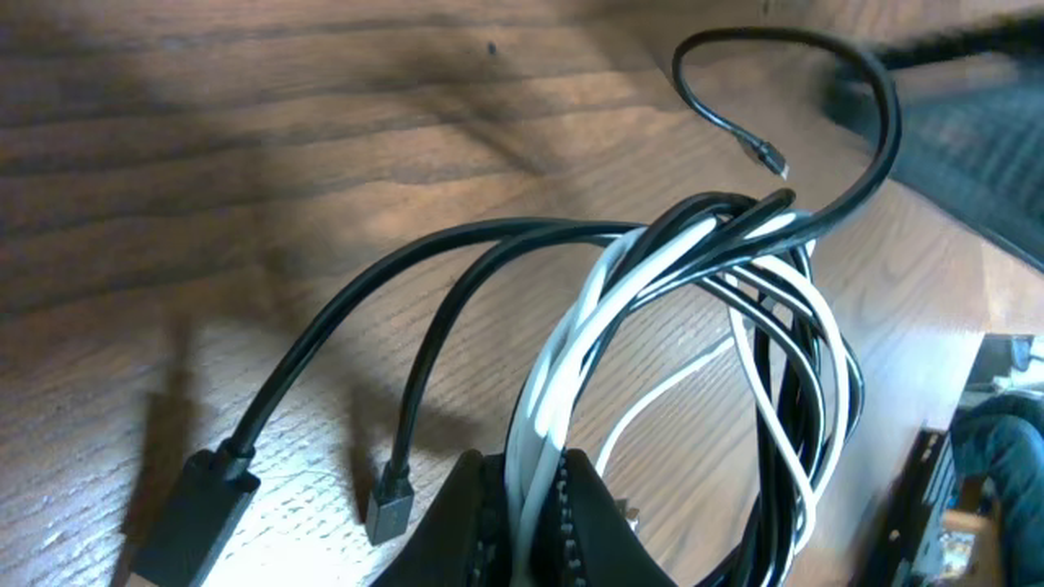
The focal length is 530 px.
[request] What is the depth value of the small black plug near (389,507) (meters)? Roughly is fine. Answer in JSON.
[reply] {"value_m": 0.15}
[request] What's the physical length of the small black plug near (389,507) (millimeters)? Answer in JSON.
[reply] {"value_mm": 20}
